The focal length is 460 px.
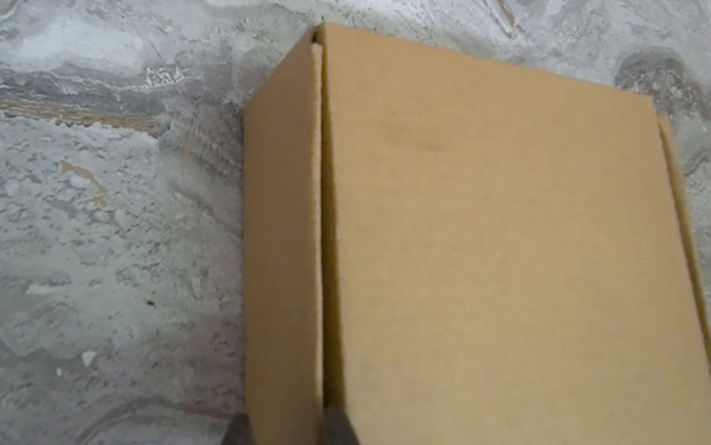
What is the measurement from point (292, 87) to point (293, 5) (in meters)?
0.067

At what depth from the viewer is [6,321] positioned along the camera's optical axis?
0.109 metres

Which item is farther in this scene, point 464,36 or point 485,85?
point 464,36

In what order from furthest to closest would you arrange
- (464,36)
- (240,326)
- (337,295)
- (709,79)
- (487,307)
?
(709,79) > (464,36) > (240,326) > (487,307) > (337,295)

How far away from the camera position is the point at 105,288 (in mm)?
122

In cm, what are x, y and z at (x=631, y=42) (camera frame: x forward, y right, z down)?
(28.6, 15.9, -10.0)

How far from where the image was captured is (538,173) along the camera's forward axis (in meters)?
0.137

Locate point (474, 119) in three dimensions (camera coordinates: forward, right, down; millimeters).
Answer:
(128, 31, -27)

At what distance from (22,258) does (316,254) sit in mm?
81

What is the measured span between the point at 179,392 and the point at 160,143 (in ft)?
0.227

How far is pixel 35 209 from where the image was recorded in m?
0.113

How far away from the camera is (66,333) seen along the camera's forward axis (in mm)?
116

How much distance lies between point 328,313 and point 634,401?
0.314 ft

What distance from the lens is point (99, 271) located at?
0.399 feet

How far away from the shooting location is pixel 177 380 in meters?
0.131

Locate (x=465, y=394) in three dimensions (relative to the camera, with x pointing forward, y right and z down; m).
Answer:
(0.111, 0.023, 0.035)

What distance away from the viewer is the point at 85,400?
118mm

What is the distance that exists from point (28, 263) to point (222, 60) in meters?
0.082

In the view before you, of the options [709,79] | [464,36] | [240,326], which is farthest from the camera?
[709,79]

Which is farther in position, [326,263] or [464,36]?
[464,36]

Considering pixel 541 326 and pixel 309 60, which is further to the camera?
pixel 541 326

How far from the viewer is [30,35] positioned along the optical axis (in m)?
0.115

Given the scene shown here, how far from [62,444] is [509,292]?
0.393 feet
